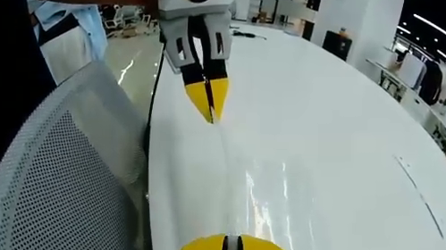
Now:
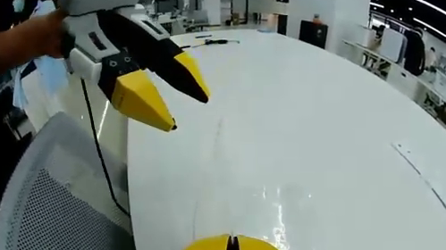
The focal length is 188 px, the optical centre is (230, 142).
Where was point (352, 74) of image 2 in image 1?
[368, 90]
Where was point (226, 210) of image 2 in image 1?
[240, 182]
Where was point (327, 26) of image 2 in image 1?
[351, 41]
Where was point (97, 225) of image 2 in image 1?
[112, 176]
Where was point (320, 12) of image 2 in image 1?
[347, 26]
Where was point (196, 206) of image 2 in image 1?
[212, 174]
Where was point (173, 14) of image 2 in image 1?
hidden
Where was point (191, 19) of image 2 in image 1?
hidden
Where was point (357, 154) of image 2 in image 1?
[362, 159]
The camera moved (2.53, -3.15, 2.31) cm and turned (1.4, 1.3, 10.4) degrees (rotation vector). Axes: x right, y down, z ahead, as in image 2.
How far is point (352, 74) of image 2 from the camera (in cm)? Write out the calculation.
Same point in image 1: (368, 90)
Lens distortion: too large to triangulate
Depth by eye ~ 72.5 cm
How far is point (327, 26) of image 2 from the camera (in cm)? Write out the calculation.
Same point in image 1: (351, 41)
Lens distortion: too large to triangulate
Depth by eye ~ 181.6 cm
